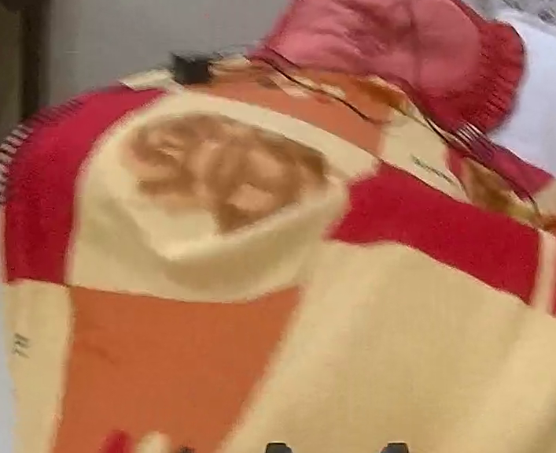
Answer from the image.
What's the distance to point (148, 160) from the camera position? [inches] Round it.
16 in.
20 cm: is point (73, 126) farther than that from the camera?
Yes.
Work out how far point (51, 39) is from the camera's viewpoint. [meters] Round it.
1.48 m.
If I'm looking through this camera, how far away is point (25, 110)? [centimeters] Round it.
156 cm.
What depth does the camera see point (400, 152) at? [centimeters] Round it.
56 cm.
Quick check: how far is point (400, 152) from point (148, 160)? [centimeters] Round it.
30 cm.
